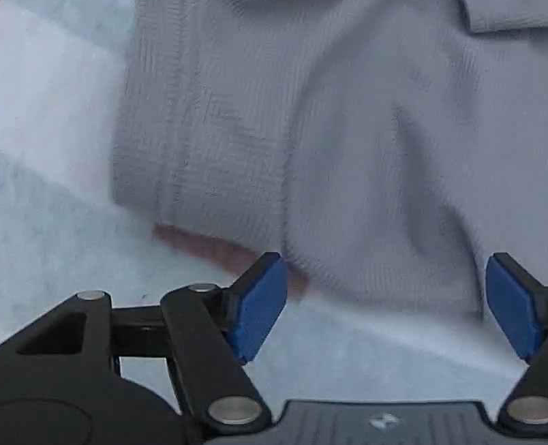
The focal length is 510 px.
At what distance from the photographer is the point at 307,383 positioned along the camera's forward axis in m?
0.20

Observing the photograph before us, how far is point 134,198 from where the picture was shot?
184mm

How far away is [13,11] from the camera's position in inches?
8.69

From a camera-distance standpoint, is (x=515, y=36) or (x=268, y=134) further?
(x=515, y=36)

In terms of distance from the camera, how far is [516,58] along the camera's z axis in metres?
0.26

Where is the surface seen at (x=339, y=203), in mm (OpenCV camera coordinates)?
(28, -8, 214)

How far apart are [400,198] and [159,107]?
0.11m

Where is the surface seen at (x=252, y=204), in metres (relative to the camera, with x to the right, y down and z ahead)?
(-0.008, -0.006, 0.187)

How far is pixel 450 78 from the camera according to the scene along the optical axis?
9.59 inches

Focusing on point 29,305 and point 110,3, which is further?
point 110,3

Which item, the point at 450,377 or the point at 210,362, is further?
the point at 450,377

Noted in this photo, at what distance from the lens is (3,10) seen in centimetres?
21.9

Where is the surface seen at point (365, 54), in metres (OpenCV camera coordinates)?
(0.043, -0.082, 0.234)

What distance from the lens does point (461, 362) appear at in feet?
0.69

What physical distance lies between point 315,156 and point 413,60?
0.08 meters

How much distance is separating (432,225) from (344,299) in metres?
0.05

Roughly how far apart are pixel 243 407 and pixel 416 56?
22.2 centimetres

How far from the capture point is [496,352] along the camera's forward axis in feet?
0.70

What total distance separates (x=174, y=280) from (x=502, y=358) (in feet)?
0.50

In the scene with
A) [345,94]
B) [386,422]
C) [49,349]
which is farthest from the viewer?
[345,94]

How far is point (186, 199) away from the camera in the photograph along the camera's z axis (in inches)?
7.23

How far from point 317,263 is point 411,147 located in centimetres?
7.4

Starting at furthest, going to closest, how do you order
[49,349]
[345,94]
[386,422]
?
1. [345,94]
2. [49,349]
3. [386,422]
